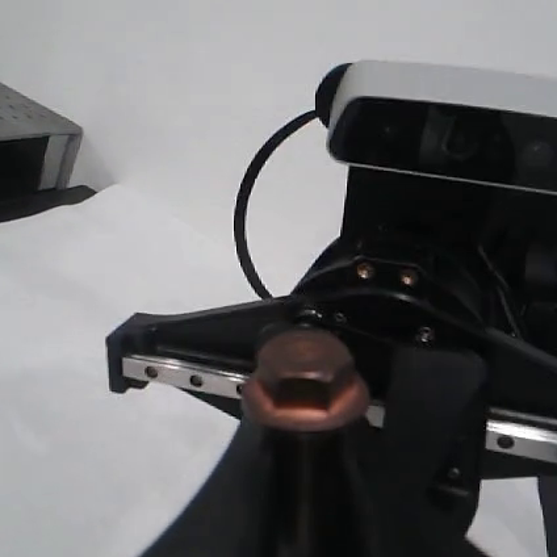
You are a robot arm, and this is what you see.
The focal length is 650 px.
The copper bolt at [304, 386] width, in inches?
0.7
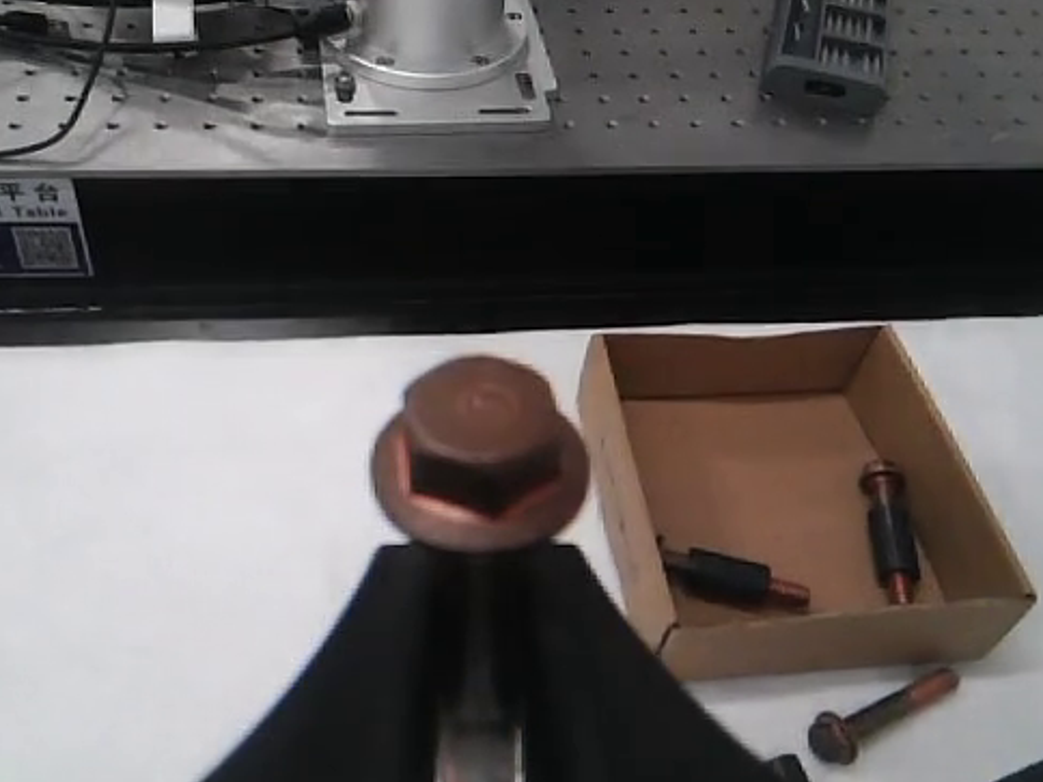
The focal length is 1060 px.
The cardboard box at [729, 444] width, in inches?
6.2
